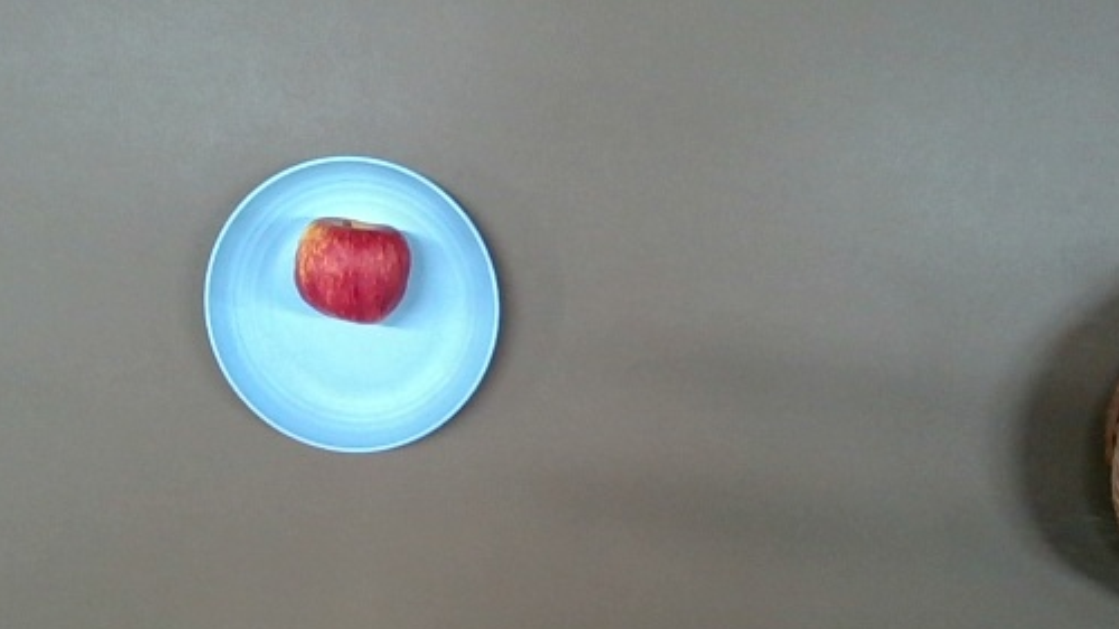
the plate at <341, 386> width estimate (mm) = 199
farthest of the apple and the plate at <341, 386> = plate
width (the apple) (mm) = 68
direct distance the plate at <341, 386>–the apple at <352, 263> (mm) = 113
